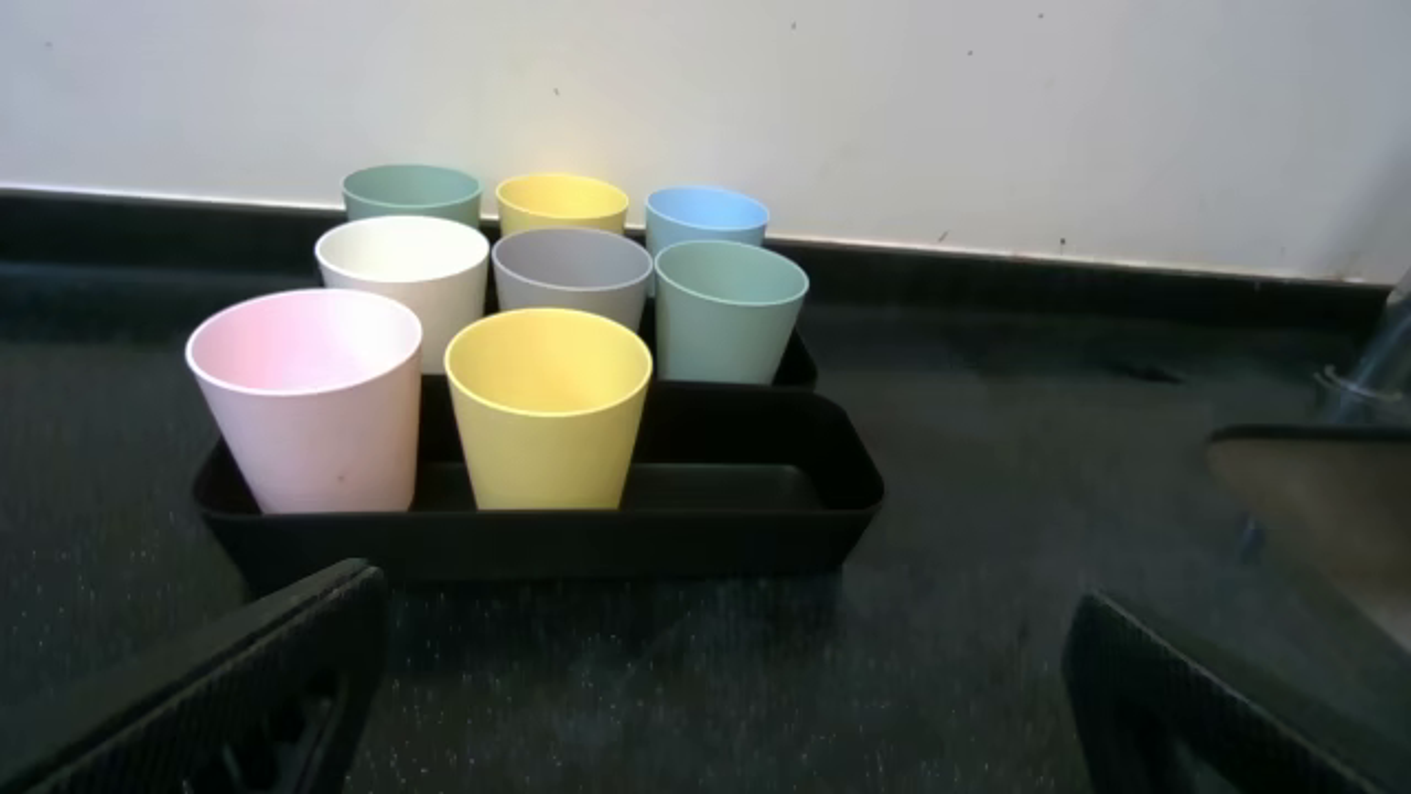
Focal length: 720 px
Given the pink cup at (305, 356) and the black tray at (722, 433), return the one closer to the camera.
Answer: the pink cup
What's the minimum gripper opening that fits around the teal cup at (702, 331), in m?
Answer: 0.067 metres
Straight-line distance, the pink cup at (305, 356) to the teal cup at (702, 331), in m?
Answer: 0.167 metres
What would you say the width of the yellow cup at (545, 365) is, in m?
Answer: 0.064 metres
